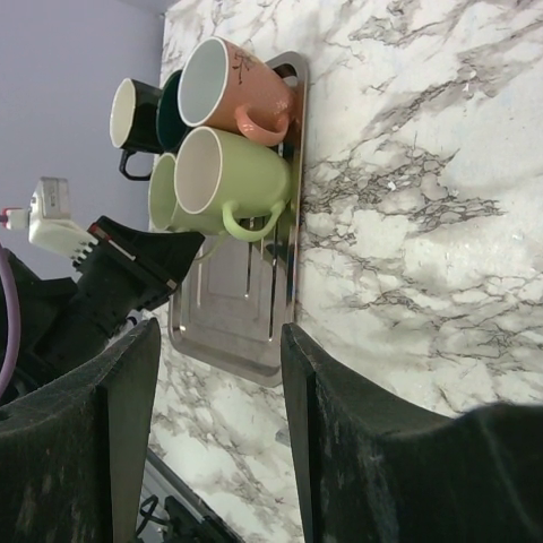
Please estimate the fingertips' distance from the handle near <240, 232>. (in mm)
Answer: ~255 millimetres
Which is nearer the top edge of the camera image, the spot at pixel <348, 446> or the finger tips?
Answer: the finger tips
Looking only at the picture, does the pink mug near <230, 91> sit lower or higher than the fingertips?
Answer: higher
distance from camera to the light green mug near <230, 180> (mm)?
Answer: ~395 millimetres
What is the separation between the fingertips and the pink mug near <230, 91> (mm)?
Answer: ~300 millimetres
